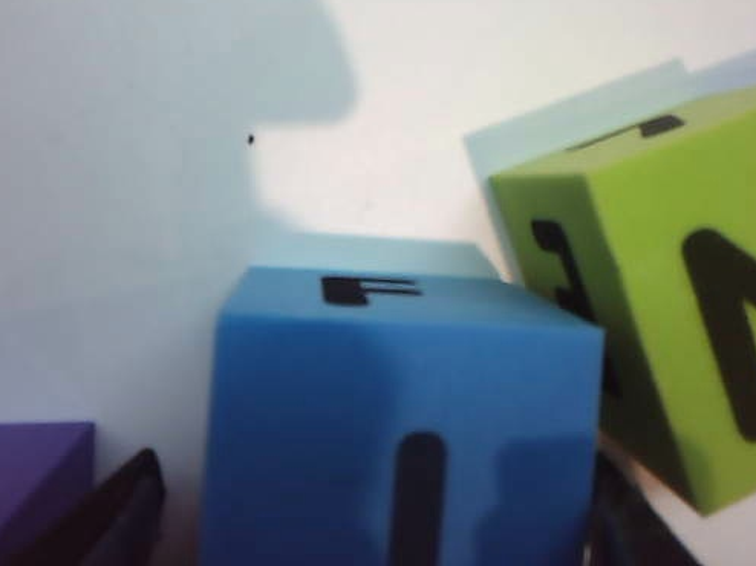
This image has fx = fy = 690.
**From the camera's perspective, is 'to the right of the magenta block at pixel (14, 478)' a wrong description of where the blue block at pixel (404, 421) is?**
No.

**Spin the picture half a turn in its own plane. Which side of the blue block at pixel (404, 421) is the magenta block at pixel (14, 478) on then, right or left?**
Right.

